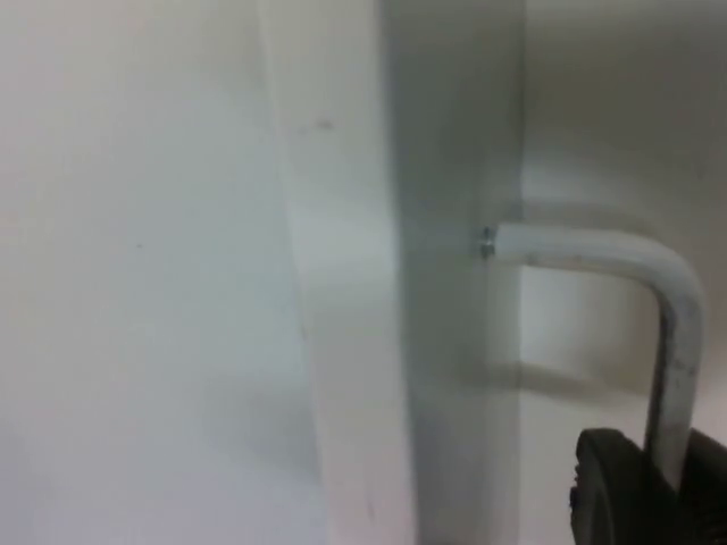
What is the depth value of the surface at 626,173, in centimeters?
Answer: Approx. 11.8 cm
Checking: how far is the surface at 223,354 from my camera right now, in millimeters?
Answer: Approx. 175 mm
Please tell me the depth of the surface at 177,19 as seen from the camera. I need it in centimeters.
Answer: Approx. 14.6 cm
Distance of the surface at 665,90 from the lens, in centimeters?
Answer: Approx. 11.1 cm
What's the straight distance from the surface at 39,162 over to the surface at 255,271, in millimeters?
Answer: Approx. 67 mm
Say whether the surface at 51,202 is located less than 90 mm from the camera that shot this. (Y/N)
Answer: N
